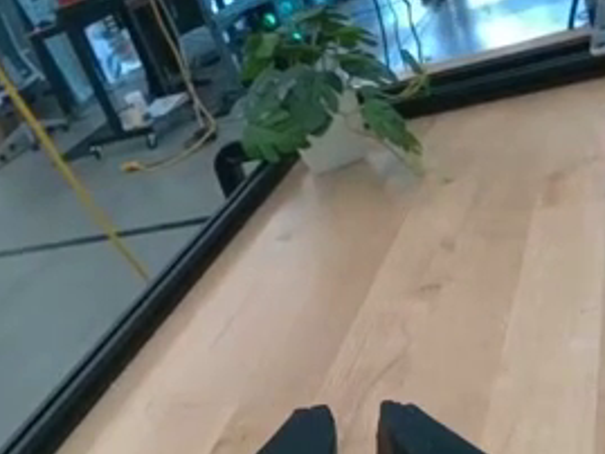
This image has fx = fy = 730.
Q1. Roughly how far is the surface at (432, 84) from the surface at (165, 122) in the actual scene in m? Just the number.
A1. 3.913

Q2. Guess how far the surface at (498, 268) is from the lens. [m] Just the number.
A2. 0.467

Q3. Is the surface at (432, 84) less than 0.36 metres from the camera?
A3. No

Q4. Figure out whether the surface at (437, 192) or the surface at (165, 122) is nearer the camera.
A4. surface at (437, 192)

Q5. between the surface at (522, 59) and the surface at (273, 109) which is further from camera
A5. surface at (522, 59)

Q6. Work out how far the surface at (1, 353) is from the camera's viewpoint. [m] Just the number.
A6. 2.694

